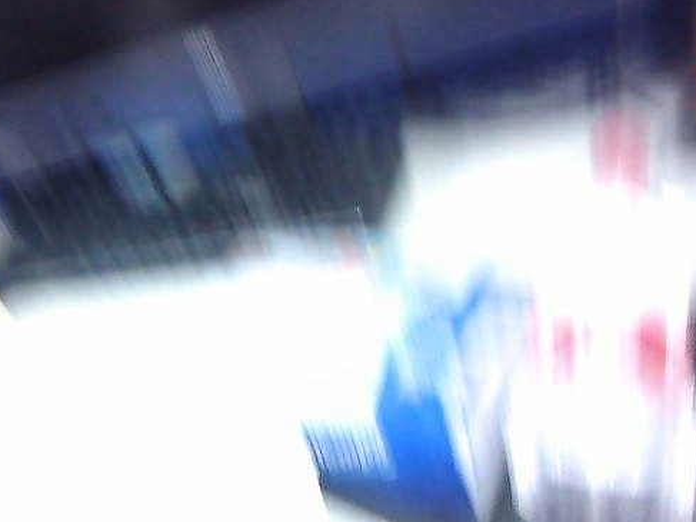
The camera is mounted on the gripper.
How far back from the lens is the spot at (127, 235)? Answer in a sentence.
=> Along the camera's viewing axis, the spot at (127, 235) is 49.0 centimeters out.
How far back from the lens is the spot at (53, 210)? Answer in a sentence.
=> Along the camera's viewing axis, the spot at (53, 210) is 57.7 centimeters out.
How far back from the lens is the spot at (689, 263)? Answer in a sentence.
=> Along the camera's viewing axis, the spot at (689, 263) is 32.2 centimeters out.
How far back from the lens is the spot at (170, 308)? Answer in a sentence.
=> Along the camera's viewing axis, the spot at (170, 308) is 45.4 centimeters out.
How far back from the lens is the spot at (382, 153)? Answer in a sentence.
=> Along the camera's viewing axis, the spot at (382, 153) is 45.2 centimeters out.
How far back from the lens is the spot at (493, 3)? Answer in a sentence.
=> Along the camera's viewing axis, the spot at (493, 3) is 49.2 centimeters out.
